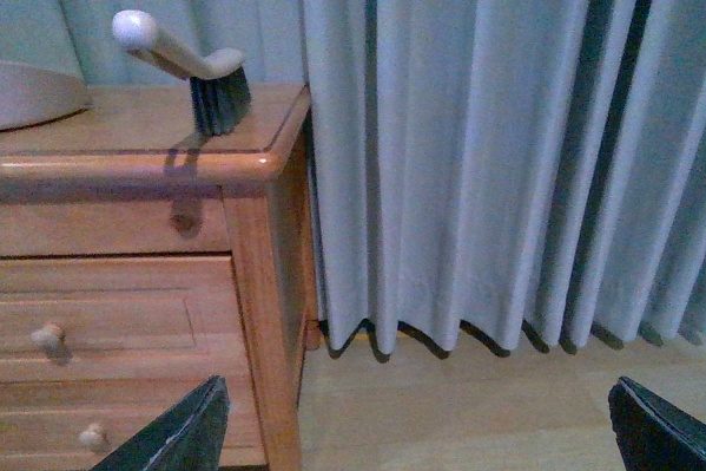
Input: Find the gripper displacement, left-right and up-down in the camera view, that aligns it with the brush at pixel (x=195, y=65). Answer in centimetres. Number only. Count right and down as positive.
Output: [-16.3, -3.6]
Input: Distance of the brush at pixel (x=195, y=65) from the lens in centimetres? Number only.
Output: 39.3
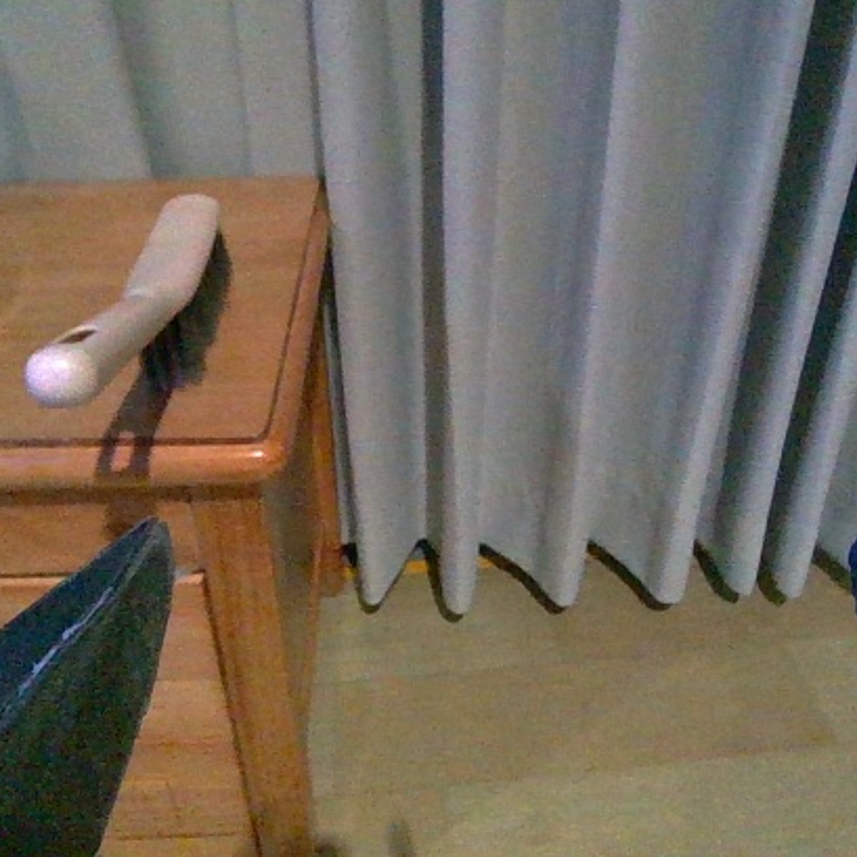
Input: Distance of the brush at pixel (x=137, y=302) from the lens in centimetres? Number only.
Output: 39.0
